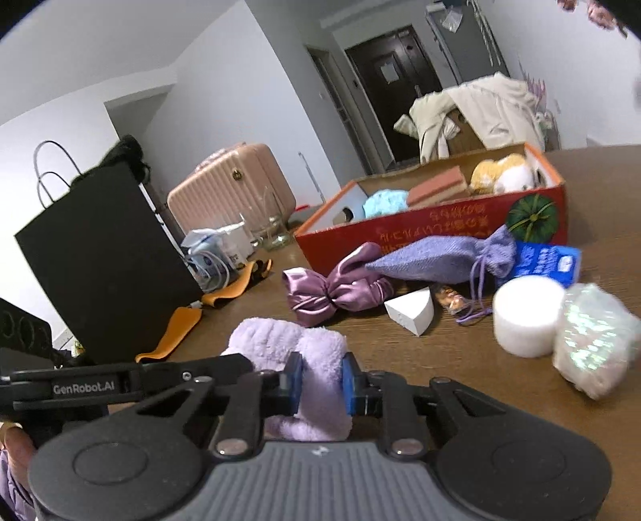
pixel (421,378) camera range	207 mm
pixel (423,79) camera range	3486 mm
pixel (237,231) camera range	630 mm
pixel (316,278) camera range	309 mm
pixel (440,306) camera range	262 mm
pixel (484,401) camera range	75 mm
